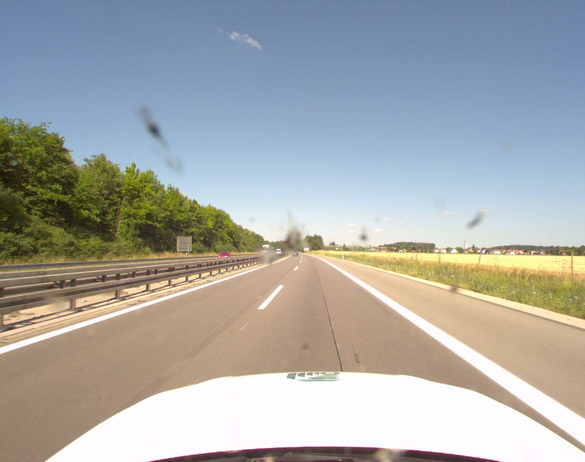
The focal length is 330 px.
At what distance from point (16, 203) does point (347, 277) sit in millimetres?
30911

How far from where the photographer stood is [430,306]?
323 inches

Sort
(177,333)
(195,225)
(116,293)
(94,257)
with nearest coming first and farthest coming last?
(177,333)
(116,293)
(94,257)
(195,225)

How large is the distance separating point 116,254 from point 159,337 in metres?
41.0

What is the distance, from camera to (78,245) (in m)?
36.0

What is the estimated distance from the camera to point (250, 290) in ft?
43.0

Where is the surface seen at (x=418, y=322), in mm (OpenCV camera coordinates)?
(2603, 1851, 6443)

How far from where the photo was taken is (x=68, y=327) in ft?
22.8

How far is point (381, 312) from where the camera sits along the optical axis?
7628mm

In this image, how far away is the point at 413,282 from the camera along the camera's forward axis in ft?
47.1

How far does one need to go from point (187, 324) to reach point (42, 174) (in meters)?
37.2

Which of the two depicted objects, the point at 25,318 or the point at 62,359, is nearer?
the point at 62,359

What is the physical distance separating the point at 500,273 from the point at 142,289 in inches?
639

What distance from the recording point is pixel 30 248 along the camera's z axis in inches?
1167

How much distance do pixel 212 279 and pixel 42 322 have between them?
427 inches

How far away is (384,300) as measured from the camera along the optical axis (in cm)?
937

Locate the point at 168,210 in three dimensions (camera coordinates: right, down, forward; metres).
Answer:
(-22.30, -3.66, 60.77)

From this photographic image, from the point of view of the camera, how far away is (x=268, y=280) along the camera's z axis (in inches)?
659

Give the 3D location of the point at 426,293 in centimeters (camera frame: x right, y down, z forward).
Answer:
(454, 209, 1062)

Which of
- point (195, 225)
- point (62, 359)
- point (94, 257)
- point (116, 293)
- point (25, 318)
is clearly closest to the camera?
point (62, 359)

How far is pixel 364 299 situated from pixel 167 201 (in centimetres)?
5656

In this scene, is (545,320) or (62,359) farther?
(545,320)

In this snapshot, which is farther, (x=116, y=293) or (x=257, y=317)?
(x=116, y=293)
